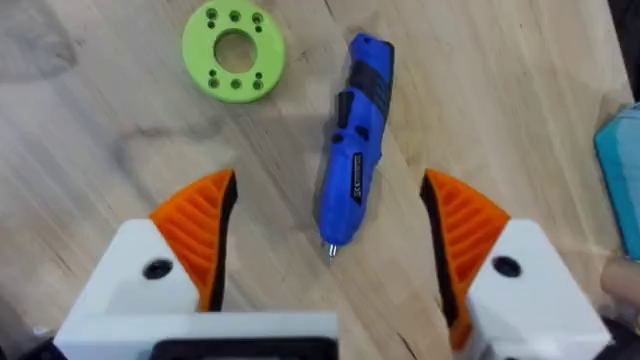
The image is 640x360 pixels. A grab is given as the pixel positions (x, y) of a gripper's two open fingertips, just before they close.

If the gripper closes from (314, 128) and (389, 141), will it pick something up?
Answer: Yes

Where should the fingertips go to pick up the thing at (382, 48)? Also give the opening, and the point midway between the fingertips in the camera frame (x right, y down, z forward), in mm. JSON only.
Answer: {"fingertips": [[317, 135], [388, 148]], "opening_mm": 77, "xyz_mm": [30, -33, 368]}

